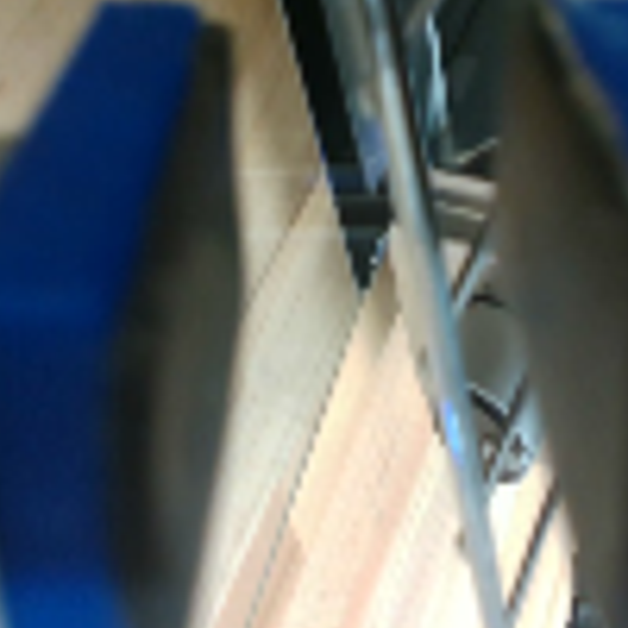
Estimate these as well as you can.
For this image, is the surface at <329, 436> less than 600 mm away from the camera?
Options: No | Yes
Yes
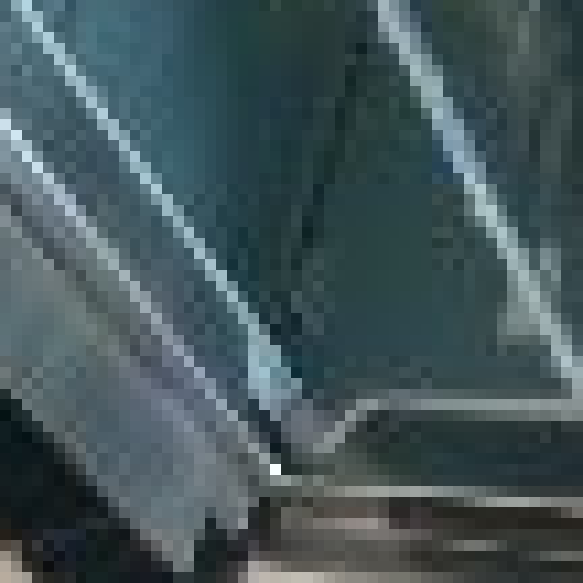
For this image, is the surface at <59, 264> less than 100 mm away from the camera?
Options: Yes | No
No
